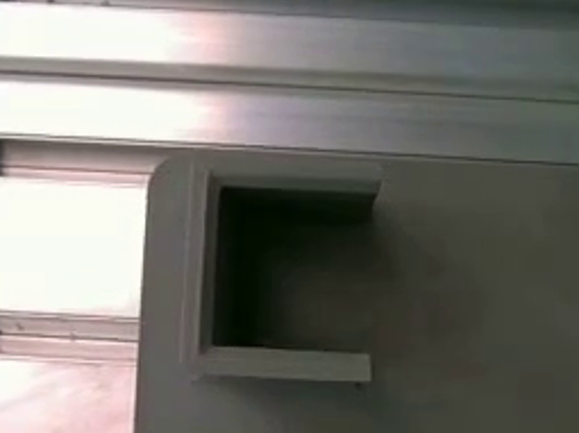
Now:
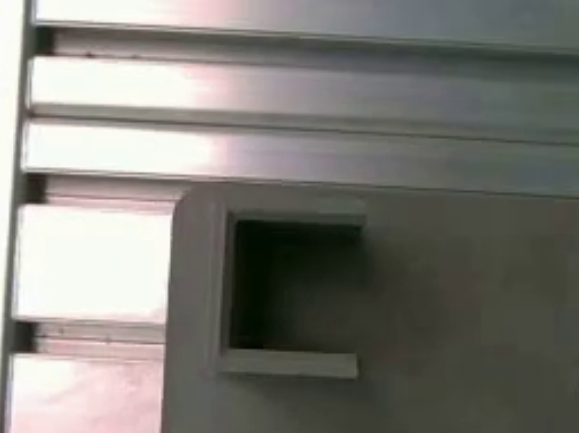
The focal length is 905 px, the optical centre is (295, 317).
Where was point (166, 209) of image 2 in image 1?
[140, 181]
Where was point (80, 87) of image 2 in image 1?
[39, 37]
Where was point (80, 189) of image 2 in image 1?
[39, 158]
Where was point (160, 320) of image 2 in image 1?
[133, 313]
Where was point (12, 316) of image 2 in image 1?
out of view
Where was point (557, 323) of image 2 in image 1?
out of view
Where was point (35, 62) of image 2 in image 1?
out of view
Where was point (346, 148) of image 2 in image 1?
[354, 109]
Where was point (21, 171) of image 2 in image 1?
out of view
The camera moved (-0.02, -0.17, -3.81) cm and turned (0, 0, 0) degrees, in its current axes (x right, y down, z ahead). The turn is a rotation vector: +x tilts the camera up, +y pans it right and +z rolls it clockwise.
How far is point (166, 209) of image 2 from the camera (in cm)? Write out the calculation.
Same point in image 1: (140, 181)
Lens distortion: small
Without the rotation = (140, 181) rotated by (0, 0, 0) degrees = (140, 181)
Shift in y = 181 - 209 = -28 px
Pixels from centre = 181 - 317 = -136 px
Depth = (focal length * move down - pixels from centre * move ahead) / shift = (905 * (-0.17) - (-136) * (-3.81)) / (-28) = (-153.85 - 518.16) / (-28) = -672.01 / (-28) = 24.0 cm
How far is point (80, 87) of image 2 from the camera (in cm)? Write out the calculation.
Same point in image 1: (39, 37)
Lens distortion: small
Without the rotation = (39, 37) rotated by (0, 0, 0) degrees = (39, 37)
Shift in y = 37 - 87 = -50 px
Pixels from centre = 37 - 317 = -280 px
Depth = (focal length * move down - pixels from centre * move ahead) / shift = (905 * (-0.17) - (-280) * (-3.81)) / (-50) = (-153.85 - 1066.8) / (-50) = -1220.65 / (-50) = 24.4 cm
